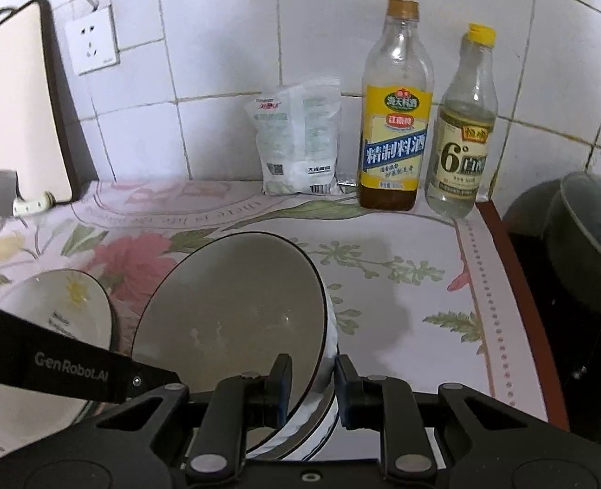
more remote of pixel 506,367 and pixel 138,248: Pixel 138,248
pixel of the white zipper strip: Not visible
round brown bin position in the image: Round brown bin not found
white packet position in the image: 299,140
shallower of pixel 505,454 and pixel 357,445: Pixel 505,454
